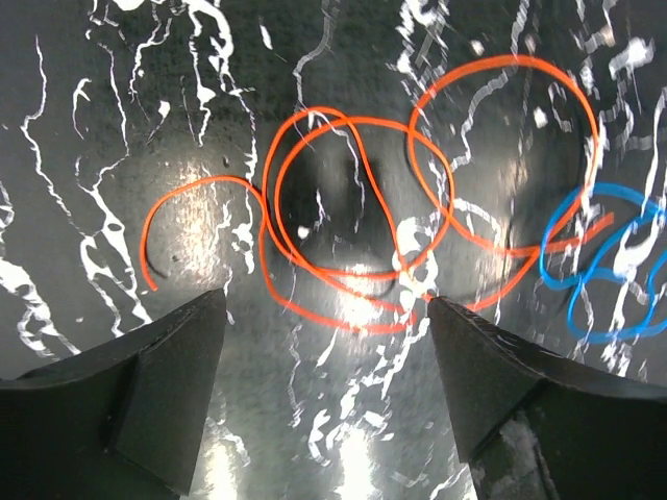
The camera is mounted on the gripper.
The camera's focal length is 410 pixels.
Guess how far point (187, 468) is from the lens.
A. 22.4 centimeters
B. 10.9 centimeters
B
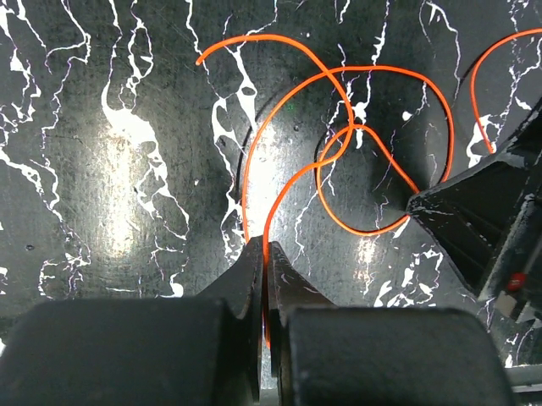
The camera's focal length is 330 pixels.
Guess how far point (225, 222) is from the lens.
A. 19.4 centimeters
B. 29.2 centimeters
A
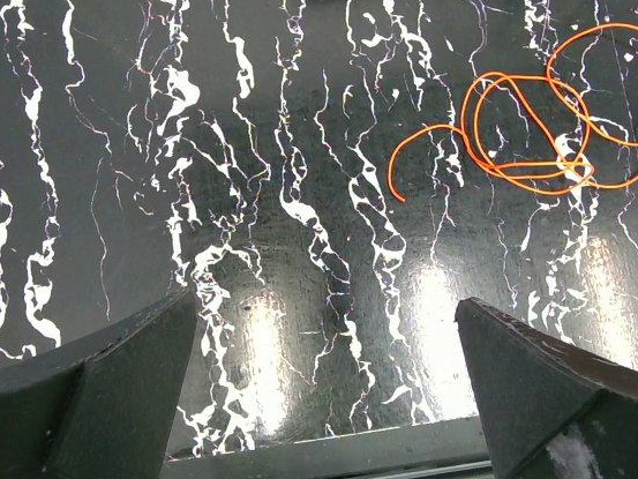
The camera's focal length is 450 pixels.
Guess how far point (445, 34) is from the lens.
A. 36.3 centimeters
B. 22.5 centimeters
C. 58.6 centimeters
A
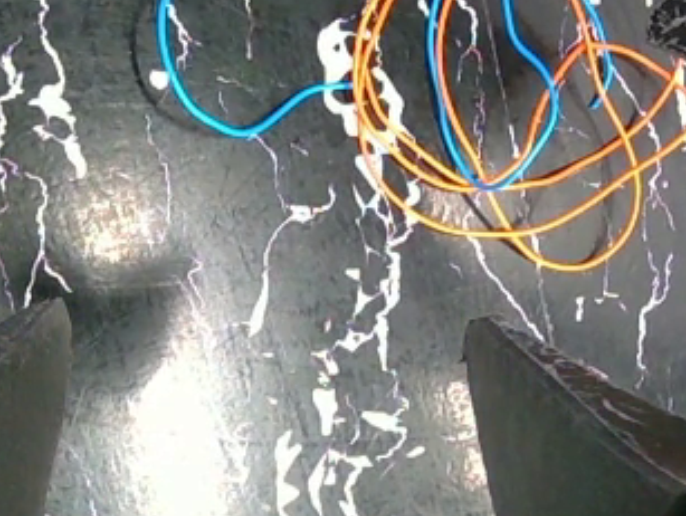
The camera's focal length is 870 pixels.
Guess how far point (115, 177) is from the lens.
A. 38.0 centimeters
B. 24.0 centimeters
B
